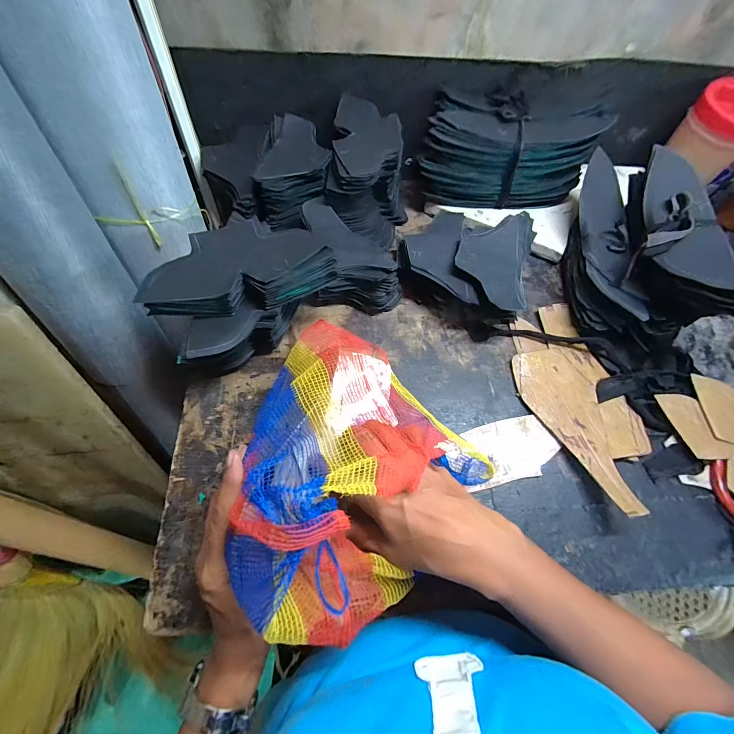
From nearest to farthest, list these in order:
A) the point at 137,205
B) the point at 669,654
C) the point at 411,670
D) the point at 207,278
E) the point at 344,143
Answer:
the point at 411,670, the point at 669,654, the point at 207,278, the point at 137,205, the point at 344,143

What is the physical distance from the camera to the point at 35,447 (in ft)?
1.636

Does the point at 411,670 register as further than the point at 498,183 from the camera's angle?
No

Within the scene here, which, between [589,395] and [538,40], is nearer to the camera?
[589,395]

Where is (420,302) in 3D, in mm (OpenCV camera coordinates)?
(74, -89, 464)

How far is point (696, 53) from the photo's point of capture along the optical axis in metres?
0.488

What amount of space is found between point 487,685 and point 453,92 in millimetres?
677

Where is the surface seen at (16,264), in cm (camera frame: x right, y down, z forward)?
(-35.8, -10.5, 34.2)

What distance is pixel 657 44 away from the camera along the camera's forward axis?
479 millimetres

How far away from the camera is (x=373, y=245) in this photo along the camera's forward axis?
17.07 inches

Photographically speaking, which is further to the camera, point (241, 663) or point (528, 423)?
point (528, 423)

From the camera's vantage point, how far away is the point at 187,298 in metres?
0.331

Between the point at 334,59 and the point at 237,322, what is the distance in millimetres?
422

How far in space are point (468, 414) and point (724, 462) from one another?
27.7 cm

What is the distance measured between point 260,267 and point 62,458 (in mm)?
474

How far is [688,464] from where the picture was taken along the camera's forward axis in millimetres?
376

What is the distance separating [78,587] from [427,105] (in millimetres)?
988

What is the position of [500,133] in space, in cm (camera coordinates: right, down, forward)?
(18.2, -31.8, 45.6)

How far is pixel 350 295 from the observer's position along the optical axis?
1.447 feet

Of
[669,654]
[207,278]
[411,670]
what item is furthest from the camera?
[207,278]

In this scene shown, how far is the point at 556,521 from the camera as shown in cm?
34.6

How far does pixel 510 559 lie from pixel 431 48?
62.8 centimetres

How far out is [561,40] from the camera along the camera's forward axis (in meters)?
0.468
